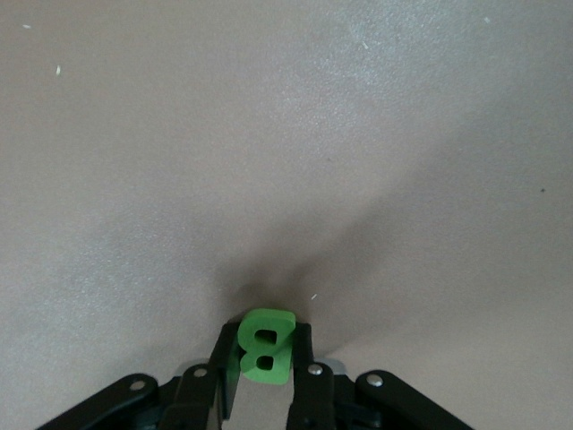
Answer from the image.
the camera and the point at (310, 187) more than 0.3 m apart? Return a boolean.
false
